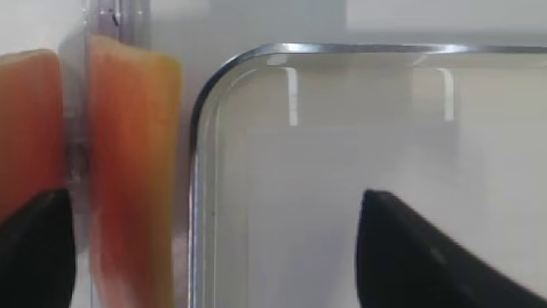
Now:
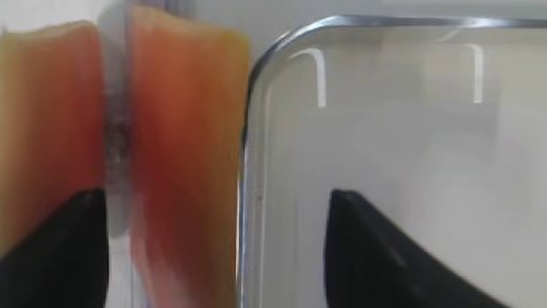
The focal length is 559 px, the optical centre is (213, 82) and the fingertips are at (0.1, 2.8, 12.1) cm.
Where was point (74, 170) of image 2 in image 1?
[31, 183]
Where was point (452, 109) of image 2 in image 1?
[416, 127]
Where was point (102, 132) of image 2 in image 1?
[62, 152]
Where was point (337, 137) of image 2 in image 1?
[292, 155]
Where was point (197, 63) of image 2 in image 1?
[144, 89]
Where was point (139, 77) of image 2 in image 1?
[94, 101]
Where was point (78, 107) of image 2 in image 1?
[35, 126]
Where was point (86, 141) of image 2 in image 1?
[43, 158]
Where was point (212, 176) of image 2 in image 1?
[156, 194]
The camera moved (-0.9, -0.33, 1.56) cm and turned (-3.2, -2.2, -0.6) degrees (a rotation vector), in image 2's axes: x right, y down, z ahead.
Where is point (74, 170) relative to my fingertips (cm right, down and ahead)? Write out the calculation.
Same point in image 1: (31, 183)
Lens distortion: small
Corrected for the turn = (31, 183) rotated by (3.2, 2.2, 0.6) degrees = (55, 148)
Shift in y = 148 − 170 = -22 px
Pixels from centre = 148 − 82 = 66 px
Depth = (focal length × move down − pixels from centre × move ahead) / shift = (559 × (-0.33) − 66 × 1.56) / (-22) = (-184.47 − 102.96) / (-22) = -287.43 / (-22) = 13.1 cm
Right of the camera = (x − centre x) × depth / focal length = (74 − 213) × 13.1 / 559 = -3.3 cm
Down from the camera = (y − centre y) × depth / focal length = (170 − 82) × 13.1 / 559 = 2.1 cm
Offset = (right, down, depth) − fingertips = (-3.3, 2.1, 13.1) − (0.1, 2.8, 12.1) = (-3.4, -0.7, 1.0) cm
Between the fingers? maybe
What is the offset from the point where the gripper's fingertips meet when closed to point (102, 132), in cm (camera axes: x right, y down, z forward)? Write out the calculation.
Same point in image 1: (62, 152)
Lens distortion: small
Corrected for the turn = (62, 152) rotated by (3.2, 2.2, 0.6) degrees = (85, 119)
Shift in x = 85 − 102 = -17 px
Pixels from centre = 85 − 213 = -128 px
Depth = (focal length × move right − pixels from centre × move ahead) / shift = (559 × (-0.9) − (-128) × 1.56) / (-17) = (-503.1 − (-199.68)) / (-17) = -303.42 / (-17) = 17.8 cm
Right of the camera = (x − centre x) × depth / focal length = (102 − 213) × 17.8 / 559 = -3.5 cm
Down from the camera = (y − centre y) × depth / focal length = (132 − 82) × 17.8 / 559 = 1.6 cm
Offset = (right, down, depth) − fingertips = (-3.5, 1.6, 17.8) − (0.1, 2.8, 12.1) = (-3.6, -1.2, 5.7) cm
Between the fingers? no
